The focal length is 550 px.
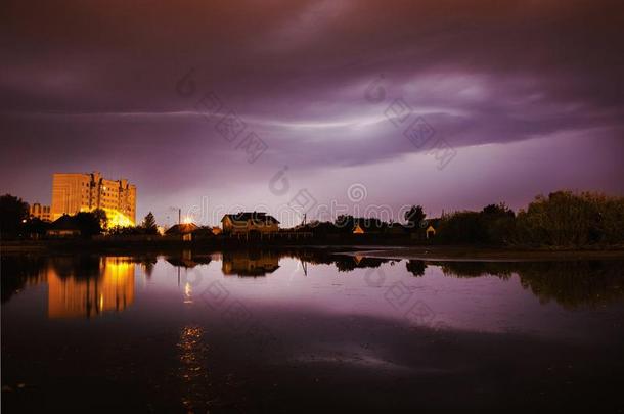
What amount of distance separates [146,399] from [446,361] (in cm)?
558

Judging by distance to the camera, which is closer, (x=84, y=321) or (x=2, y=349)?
(x=2, y=349)

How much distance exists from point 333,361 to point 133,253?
57199 millimetres

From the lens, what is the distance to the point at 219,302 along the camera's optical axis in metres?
19.6

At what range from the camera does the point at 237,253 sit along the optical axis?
6512cm

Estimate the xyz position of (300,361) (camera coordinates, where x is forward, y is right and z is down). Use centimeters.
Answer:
(1065, -23, 299)

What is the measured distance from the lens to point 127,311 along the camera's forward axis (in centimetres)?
1745

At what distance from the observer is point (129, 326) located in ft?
47.9

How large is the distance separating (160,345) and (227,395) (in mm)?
4335

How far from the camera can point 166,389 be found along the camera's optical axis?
8703 mm

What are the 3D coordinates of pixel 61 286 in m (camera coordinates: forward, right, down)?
(24.56, -11.18, 3.57)

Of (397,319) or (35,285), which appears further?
(35,285)

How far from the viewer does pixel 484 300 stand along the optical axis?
19.4m

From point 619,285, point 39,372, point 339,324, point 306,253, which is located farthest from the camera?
point 306,253

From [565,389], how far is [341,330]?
6.17 metres

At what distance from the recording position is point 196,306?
18.6m

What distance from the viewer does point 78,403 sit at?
26.6 feet

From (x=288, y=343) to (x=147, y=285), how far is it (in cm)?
1504

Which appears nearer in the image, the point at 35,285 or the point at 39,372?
the point at 39,372

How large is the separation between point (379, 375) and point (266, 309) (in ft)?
28.2

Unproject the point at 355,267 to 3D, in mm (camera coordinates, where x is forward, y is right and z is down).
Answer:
(38719, 3063, 4252)

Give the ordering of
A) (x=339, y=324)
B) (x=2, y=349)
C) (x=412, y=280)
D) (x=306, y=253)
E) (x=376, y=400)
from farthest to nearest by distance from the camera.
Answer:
(x=306, y=253), (x=412, y=280), (x=339, y=324), (x=2, y=349), (x=376, y=400)

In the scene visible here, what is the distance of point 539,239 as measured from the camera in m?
53.0
